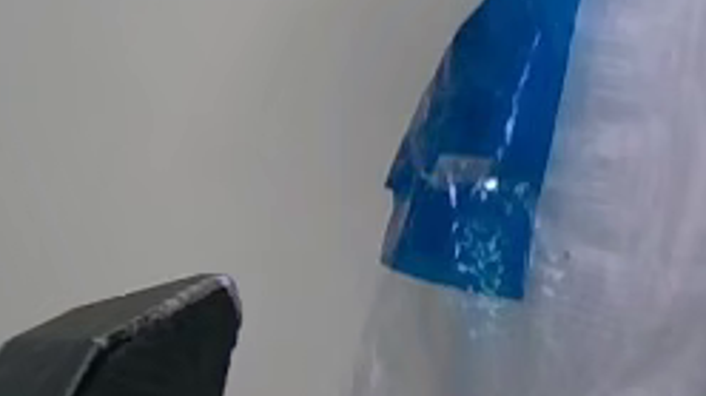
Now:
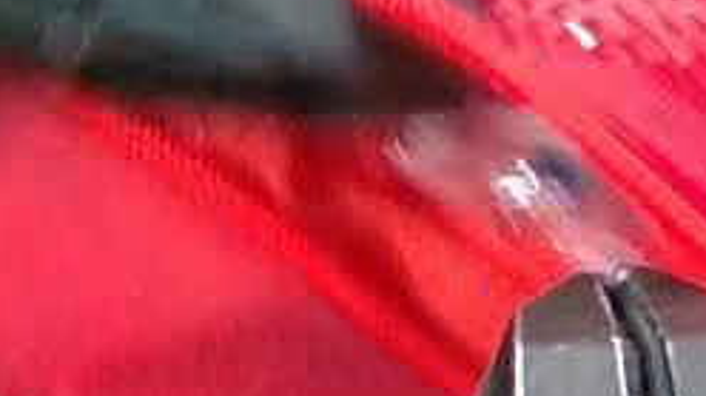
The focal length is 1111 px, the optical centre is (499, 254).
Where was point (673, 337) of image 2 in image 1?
moved
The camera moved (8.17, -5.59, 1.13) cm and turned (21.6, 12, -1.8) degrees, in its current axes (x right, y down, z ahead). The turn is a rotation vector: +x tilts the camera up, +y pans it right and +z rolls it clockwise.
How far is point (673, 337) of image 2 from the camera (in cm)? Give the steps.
Match in image 1: it moved, so can't triangulate
Depth ≈ 7.5 cm
